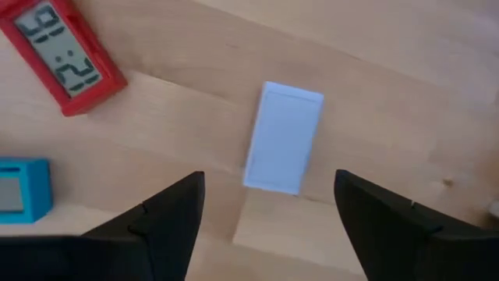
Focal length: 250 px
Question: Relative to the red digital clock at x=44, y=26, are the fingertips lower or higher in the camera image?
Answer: lower

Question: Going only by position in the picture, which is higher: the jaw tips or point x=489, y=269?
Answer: the jaw tips

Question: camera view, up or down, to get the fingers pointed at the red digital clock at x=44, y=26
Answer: up

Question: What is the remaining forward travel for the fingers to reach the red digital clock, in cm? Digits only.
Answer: 4.7

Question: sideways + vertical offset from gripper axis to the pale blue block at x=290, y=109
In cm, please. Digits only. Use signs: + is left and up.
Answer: -1.4, +2.0

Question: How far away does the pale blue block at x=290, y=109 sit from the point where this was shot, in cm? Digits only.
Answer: 14.7

